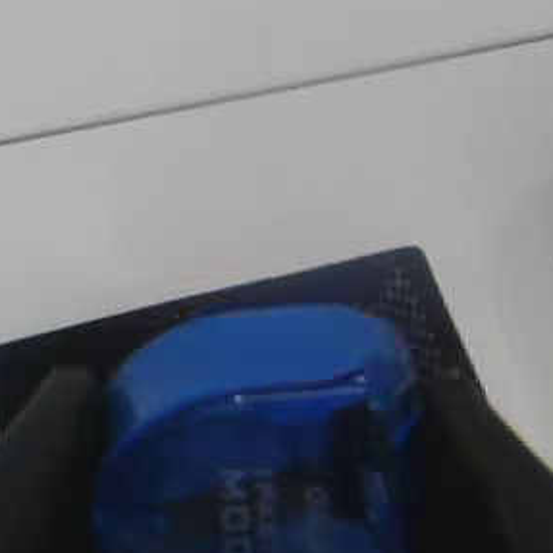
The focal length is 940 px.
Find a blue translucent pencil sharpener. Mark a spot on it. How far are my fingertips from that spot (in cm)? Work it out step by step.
Where the fingertips would meet: pixel (260, 443), depth: about 12.0 cm
Blue translucent pencil sharpener: pixel (251, 486), depth: about 10.1 cm
Forward = object depth - fingertip depth = 10.1 - 12.0 = -1.9 cm
Right of the fingertips: about -0.1 cm
Down from the fingertips: about -0.1 cm
Distance = sqrt(forward^2 + right^2 + down^2) = sqrt((-1.9)^2 + (-0.1)^2 + (-0.1)^2) = 1.9 cm
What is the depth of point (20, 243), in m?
0.254
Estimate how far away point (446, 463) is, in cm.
9.6
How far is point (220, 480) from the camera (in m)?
0.100
